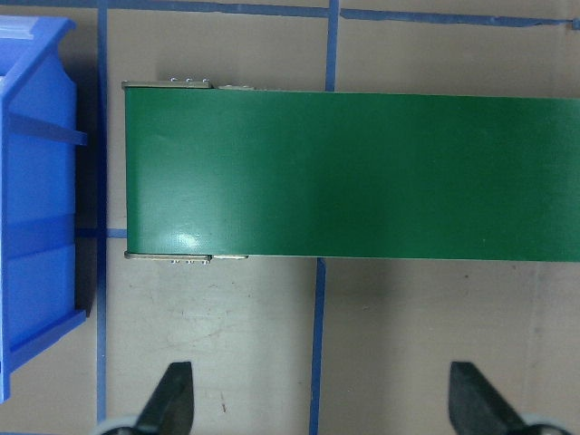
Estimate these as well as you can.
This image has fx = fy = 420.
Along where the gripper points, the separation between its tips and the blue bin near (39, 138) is 9in.
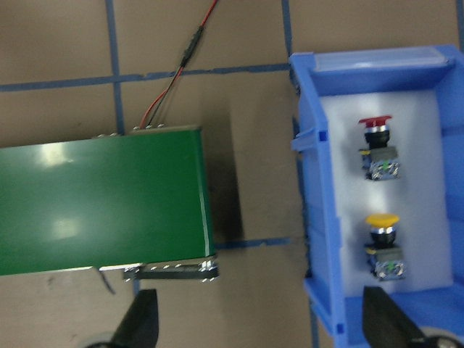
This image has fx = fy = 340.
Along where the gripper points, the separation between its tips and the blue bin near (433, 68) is 10in.
